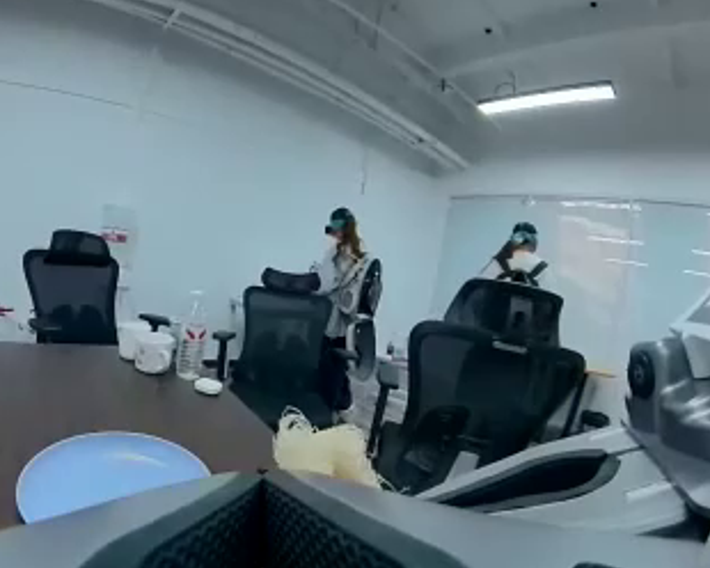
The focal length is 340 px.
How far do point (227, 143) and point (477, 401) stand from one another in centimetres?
332.7

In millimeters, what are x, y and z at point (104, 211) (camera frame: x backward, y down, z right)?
(-2454, -674, -2114)

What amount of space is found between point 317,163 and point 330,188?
0.36 meters

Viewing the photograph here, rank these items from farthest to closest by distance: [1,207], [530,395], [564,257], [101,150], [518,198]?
1. [518,198]
2. [564,257]
3. [101,150]
4. [1,207]
5. [530,395]

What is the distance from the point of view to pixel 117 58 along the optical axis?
2432 mm

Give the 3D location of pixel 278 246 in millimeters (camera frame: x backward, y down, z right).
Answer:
(-3774, -428, -833)

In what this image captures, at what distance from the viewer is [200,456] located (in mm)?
499

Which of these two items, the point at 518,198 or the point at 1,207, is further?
the point at 518,198

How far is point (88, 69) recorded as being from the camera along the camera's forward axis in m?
2.25

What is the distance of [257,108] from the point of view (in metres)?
3.58

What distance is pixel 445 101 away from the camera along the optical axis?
16.009 feet

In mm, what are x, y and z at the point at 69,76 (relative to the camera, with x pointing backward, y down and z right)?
(-2134, -1922, -2346)

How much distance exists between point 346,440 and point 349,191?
4631mm

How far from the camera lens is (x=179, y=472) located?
0.43 metres

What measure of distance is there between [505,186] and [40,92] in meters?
5.86

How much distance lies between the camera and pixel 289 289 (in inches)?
87.80

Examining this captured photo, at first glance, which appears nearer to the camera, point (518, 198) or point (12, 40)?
point (12, 40)

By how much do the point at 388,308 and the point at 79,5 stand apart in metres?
5.01

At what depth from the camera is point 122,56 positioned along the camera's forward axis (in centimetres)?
246.1

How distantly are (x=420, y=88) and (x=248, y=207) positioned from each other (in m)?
3.21

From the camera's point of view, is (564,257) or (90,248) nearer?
(90,248)

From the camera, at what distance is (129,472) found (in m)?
0.39

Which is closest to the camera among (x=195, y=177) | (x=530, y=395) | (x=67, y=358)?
(x=67, y=358)
